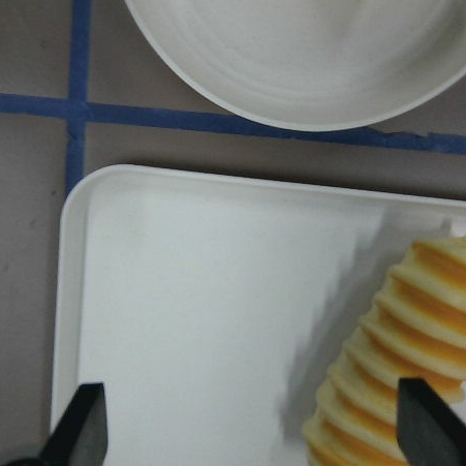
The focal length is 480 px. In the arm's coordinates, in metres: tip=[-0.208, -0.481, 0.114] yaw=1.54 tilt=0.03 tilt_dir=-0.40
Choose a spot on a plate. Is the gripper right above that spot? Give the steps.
Plate: at (297, 50)
Spot straight below the gripper: (236, 289)
Gap right in the image ≈ 0.032 m
Gap up in the image ≈ 0.129 m
Image right, in the arm's axes = (cos(yaw), sin(yaw)) = (cos(1.54), sin(1.54)) = (0.031, 1.000)
Image up, in the arm's axes = (-sin(yaw), cos(yaw)) = (-1.000, 0.031)
Move = gap right · image right + gap up · image up = 0.032 · (0.031, 1.000) + 0.129 · (-1.000, 0.031) = (-0.128, 0.036) m
New position = tip + move = (-0.208, -0.481) + (-0.128, 0.036) = (-0.336, -0.445) m
Length of the move = √((-0.128)² + 0.036²) = 0.133 m
Lined up (within 0.02 m)? 0.133 ≥ 0.02, so no
